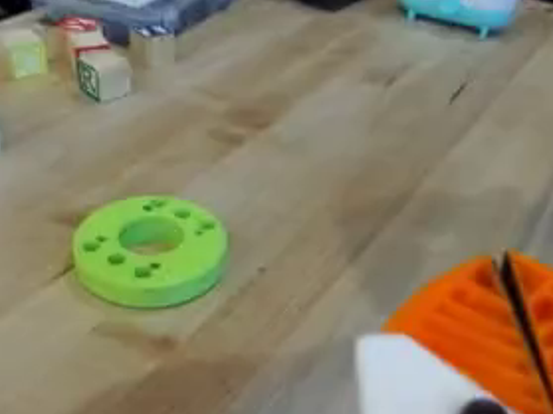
Q: How wide is the green disc from the gripper's point of view?
A: 8.6 centimetres
